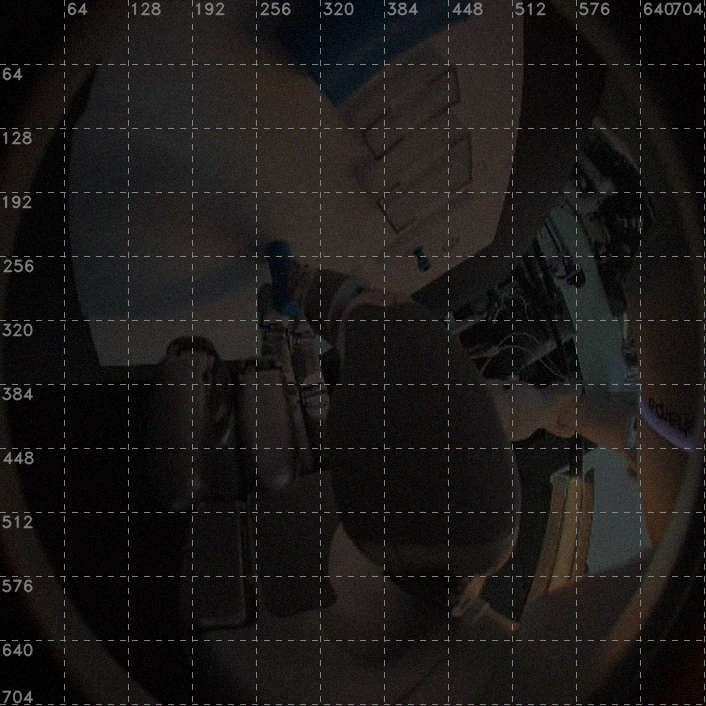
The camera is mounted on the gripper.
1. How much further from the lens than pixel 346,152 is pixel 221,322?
9 centimetres
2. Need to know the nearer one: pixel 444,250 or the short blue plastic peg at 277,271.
the short blue plastic peg at 277,271
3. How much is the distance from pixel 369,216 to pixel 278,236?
7 centimetres
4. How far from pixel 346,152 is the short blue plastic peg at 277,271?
7 centimetres
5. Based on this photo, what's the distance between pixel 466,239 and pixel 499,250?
17 centimetres
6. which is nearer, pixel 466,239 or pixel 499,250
pixel 466,239
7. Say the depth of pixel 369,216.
15 centimetres
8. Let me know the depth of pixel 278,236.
13 centimetres
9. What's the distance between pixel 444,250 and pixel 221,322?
27 centimetres
